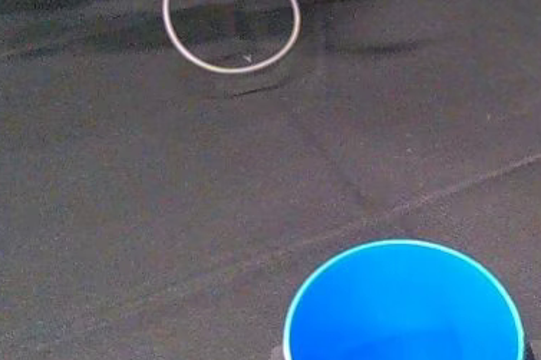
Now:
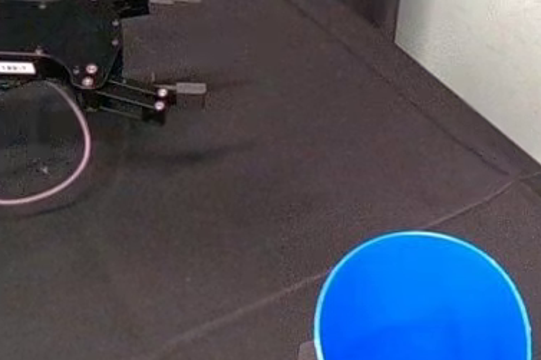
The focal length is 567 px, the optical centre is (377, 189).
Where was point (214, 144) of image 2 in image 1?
[409, 37]
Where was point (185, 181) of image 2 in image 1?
[387, 68]
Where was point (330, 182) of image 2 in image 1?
[540, 70]
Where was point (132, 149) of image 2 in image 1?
[328, 42]
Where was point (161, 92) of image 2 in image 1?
out of view
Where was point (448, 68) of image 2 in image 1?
out of view
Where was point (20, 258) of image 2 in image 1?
[237, 129]
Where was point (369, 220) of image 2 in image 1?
out of view
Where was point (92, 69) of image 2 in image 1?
out of view
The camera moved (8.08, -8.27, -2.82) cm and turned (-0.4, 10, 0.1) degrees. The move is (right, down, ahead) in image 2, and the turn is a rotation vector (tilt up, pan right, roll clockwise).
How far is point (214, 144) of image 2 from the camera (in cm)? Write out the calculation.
Same point in image 1: (409, 37)
Lens distortion: small
Without the rotation = (409, 37) rotated by (0.4, -10, -0.1) degrees = (309, 32)
Shift in y = 32 - 144 = -112 px
Pixels from centre = 32 - 189 = -157 px
Depth = (focal length * move down - pixels from centre * move ahead) / shift = (567 * (-8.27) - (-157) * (-2.82)) / (-112) = (-4689.09 - 442.74) / (-112) = -5131.83 / (-112) = 45.8 cm
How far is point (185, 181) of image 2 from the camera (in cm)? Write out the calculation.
Same point in image 1: (387, 68)
Lens distortion: small
Without the rotation = (387, 68) rotated by (0.4, -10, -0.1) degrees = (287, 62)
Shift in y = 62 - 181 = -119 px
Pixels from centre = 62 - 189 = -127 px
Depth = (focal length * move down - pixels from centre * move ahead) / shift = (567 * (-8.27) - (-127) * (-2.82)) / (-119) = (-4689.09 - 358.14) / (-119) = -5047.23 / (-119) = 42.4 cm
